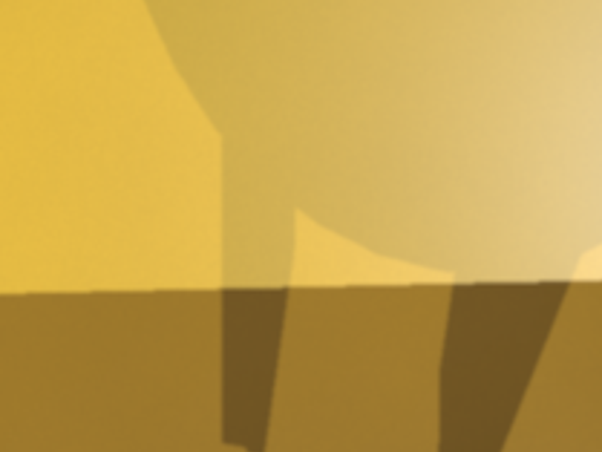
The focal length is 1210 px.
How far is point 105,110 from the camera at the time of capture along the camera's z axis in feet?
0.470

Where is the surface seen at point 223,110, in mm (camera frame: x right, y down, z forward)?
(-9, -13, 139)

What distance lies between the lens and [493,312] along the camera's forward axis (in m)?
0.130

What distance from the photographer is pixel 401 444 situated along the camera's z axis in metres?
0.131

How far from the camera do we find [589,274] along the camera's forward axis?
12.7 cm

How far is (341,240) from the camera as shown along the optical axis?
0.135 metres

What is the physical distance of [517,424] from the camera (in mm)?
128

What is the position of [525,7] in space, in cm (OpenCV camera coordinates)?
(2.5, -2.4, 13.1)

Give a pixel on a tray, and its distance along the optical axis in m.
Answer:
(188, 177), 0.140 m

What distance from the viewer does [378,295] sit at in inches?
5.24

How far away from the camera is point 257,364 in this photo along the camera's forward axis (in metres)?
0.136
